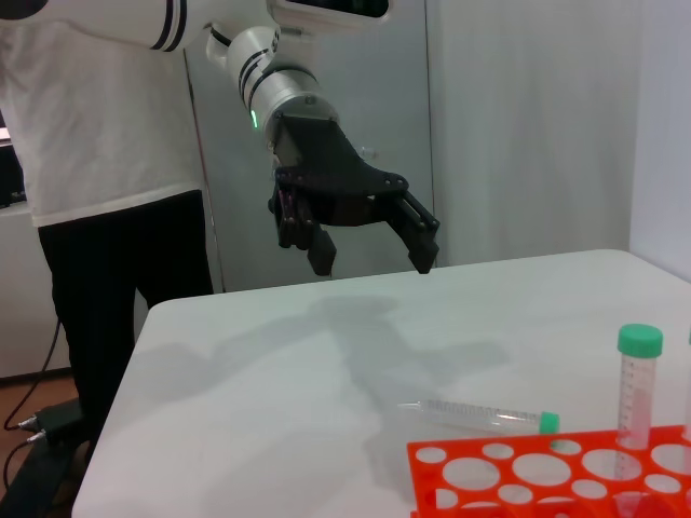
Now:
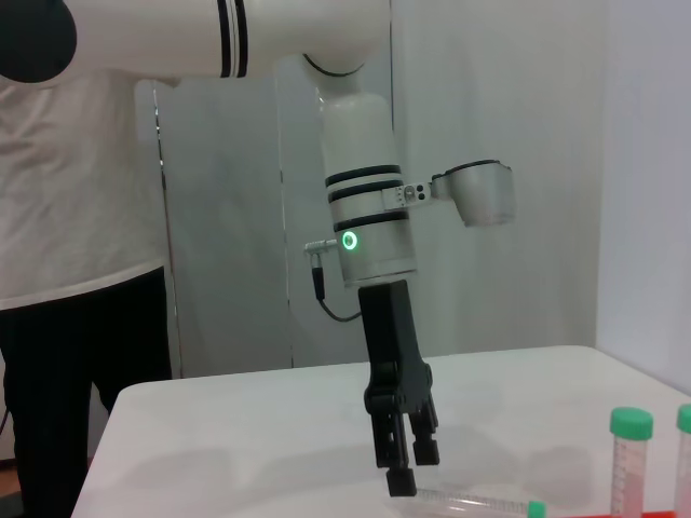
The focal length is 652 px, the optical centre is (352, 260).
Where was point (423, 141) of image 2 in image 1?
[456, 37]
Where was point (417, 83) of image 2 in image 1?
out of view
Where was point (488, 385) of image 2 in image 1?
[513, 295]
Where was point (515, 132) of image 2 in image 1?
[552, 23]
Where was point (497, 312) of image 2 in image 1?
[531, 217]
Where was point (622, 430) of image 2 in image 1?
[629, 348]
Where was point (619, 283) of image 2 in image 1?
[655, 185]
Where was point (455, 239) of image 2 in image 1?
[489, 141]
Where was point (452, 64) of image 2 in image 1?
out of view
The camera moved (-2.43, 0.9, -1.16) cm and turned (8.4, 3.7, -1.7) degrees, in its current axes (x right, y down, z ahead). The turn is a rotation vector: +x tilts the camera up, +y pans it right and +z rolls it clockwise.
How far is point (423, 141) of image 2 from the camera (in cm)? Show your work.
Match in image 1: (456, 37)
Lens distortion: small
With the camera's turn undone = (456, 37) rotated by (-8.4, -3.7, 1.7) degrees = (415, 143)
Disparity in x = 415 - 423 = -8 px, too small to triangulate
Estimated depth ≈ 163.6 cm
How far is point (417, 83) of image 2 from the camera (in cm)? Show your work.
Match in image 1: out of view, so can't triangulate
Estimated depth ≈ 163.9 cm
